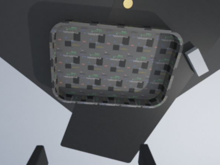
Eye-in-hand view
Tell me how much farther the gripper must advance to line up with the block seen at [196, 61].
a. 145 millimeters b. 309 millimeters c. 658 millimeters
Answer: b
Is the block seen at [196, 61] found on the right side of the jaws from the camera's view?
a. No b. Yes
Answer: b
